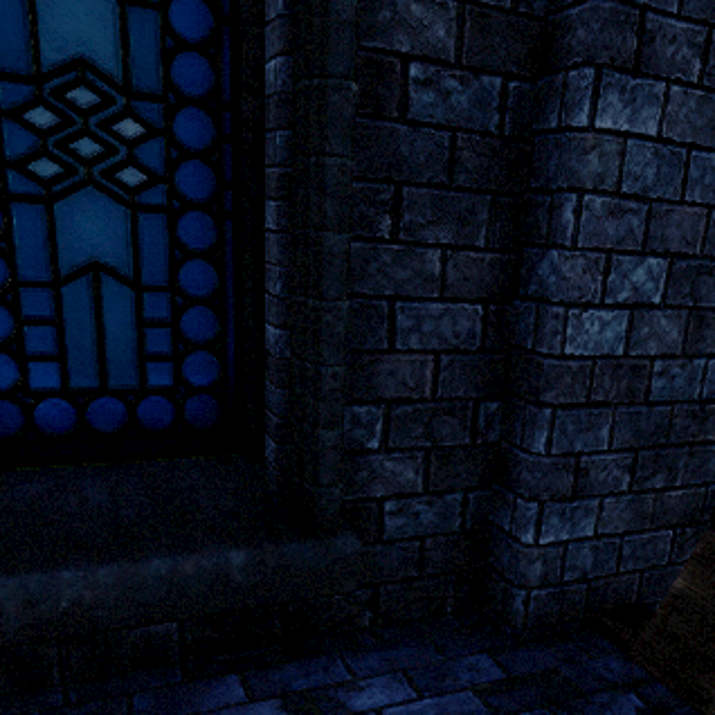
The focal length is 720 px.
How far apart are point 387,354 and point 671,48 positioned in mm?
1379

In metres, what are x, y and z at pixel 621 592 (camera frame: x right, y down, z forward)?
(1.15, 1.02, 2.90)

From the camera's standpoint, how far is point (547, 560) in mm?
2713

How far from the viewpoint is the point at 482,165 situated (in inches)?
104

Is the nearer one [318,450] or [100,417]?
[318,450]

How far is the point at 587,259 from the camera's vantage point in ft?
8.30

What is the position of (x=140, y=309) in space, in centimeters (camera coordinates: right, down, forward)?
(-77, -15, 276)

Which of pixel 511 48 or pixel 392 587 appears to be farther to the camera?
pixel 392 587

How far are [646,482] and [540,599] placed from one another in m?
0.65

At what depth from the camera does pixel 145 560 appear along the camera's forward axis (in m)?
2.16

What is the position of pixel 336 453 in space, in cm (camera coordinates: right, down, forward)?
(-6, 32, 233)

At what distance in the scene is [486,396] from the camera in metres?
2.82

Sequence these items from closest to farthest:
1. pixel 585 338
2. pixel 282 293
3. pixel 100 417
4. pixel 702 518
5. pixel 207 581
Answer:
pixel 207 581 < pixel 282 293 < pixel 585 338 < pixel 100 417 < pixel 702 518

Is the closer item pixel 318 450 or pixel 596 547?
pixel 318 450

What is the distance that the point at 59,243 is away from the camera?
264 cm

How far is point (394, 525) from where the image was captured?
9.08 feet

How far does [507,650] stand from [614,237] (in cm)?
161

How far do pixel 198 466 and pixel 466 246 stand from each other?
1.29m

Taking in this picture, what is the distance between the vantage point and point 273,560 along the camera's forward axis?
2.27m

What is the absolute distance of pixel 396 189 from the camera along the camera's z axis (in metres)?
2.55

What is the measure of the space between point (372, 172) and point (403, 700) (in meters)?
1.79

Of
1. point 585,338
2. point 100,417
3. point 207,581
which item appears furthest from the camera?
point 100,417

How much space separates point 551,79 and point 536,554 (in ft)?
5.57
